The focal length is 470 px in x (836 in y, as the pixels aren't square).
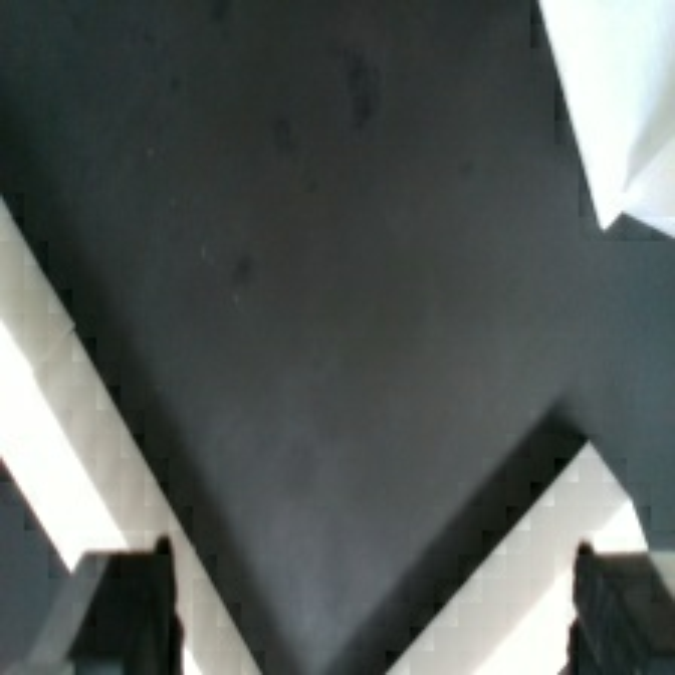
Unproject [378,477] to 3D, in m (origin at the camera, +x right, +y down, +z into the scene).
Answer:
(0.015, 0.035, 0.205)

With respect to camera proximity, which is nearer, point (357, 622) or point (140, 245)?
point (140, 245)

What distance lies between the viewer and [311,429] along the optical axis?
0.655 ft

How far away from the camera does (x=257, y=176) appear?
0.596ft

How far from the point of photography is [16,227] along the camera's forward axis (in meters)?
0.18

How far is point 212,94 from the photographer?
17.6 centimetres

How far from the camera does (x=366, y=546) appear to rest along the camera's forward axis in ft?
0.69

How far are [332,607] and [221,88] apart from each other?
0.13 meters

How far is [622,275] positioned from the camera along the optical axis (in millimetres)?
195

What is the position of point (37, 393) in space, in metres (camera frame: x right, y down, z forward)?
(-0.105, 0.012, 0.165)

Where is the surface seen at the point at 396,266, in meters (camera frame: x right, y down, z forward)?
(0.022, -0.015, 0.190)

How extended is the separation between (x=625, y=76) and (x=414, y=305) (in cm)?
9.3

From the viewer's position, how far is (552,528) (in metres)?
0.20

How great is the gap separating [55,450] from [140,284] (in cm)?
4.4

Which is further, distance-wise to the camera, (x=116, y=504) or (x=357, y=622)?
(x=357, y=622)

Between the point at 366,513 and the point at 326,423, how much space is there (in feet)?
0.10

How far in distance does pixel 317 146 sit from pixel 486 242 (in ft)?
0.23

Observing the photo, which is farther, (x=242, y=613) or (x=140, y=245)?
(x=242, y=613)

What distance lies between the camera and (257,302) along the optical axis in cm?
19.0

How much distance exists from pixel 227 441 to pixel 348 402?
51 mm

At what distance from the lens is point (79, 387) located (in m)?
0.18
